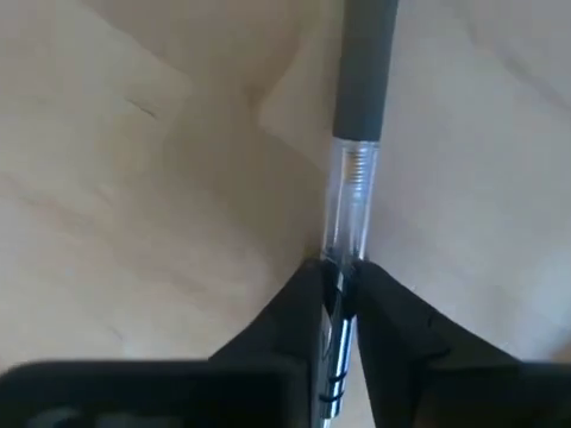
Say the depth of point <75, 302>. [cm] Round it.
The depth is 11cm.
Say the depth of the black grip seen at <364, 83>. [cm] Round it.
The depth is 8cm.
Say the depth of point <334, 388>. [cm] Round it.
The depth is 10cm.
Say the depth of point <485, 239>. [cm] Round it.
The depth is 10cm.
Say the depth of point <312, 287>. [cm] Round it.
The depth is 8cm.
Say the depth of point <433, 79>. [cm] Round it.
The depth is 9cm.
